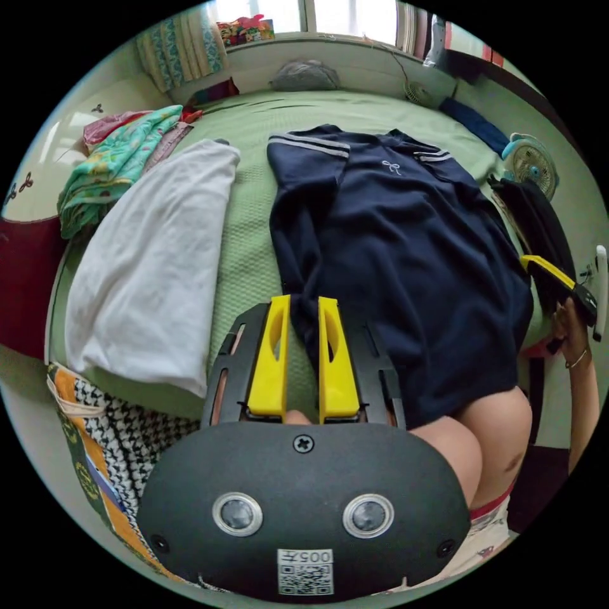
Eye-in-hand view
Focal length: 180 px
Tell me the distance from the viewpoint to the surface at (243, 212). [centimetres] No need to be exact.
Maybe 24 cm.
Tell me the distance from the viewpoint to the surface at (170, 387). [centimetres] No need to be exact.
Maybe 19 cm.
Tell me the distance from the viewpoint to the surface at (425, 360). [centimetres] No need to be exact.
Maybe 19 cm.
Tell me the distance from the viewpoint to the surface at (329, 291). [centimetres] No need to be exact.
Maybe 21 cm.
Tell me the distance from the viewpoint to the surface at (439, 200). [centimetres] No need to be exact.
Maybe 24 cm.
